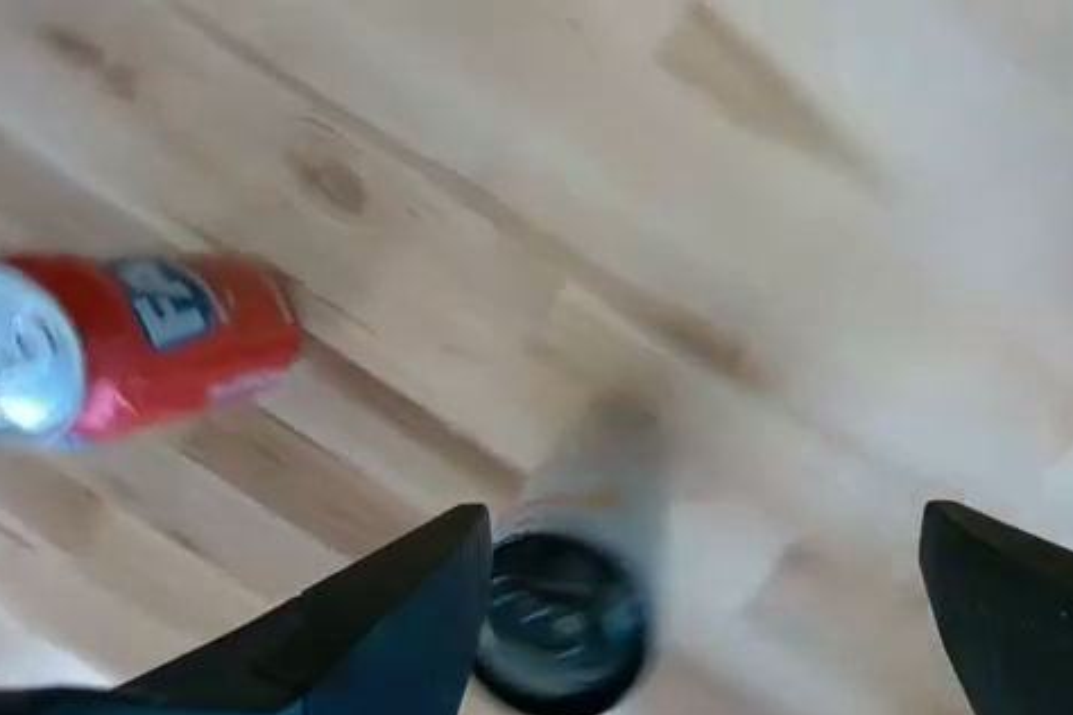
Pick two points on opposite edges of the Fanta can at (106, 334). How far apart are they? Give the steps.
Actual size ≈ 5.7 cm
Opposite edges: (105, 262), (108, 438)
Size in the image = √((108 - 105)² + (438 - 262)²) = 176 px
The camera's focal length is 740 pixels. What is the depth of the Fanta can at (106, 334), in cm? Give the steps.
Depth = focal length · actual size / size in the image = 740 · 5.7 / 176 = 24.0 cm
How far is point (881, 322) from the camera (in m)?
0.320
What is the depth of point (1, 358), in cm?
22.1
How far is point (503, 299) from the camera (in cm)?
33.0
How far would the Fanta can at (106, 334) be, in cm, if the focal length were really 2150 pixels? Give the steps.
Depth = focal length · actual size / size in the image = 2150 · 5.7 / 176 = 69.6 cm
